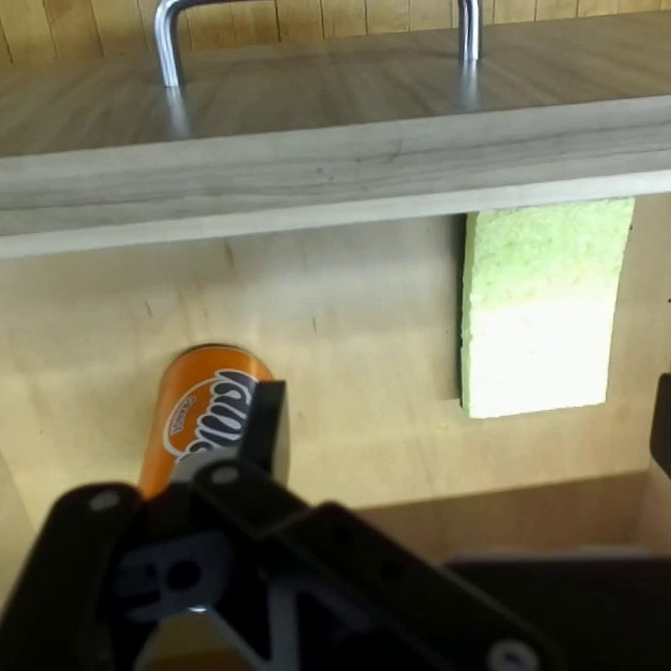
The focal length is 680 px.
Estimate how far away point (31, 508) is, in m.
0.354
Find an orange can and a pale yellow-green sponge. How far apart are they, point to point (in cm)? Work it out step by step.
Orange can: pixel (214, 374), depth ≈ 29.5 cm
Pale yellow-green sponge: pixel (542, 250), depth ≈ 28.9 cm
Difference across the image ≈ 15.0 cm
Depth difference = 29.5 − 28.9 = 0.6 cm
Total distance = √(difference across the image² + depth difference²) = √(15.0² + 0.6²) = 15.0 cm
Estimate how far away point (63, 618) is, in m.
0.082
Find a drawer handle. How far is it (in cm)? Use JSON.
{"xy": [165, 43], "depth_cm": 22.0}
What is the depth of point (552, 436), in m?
0.368
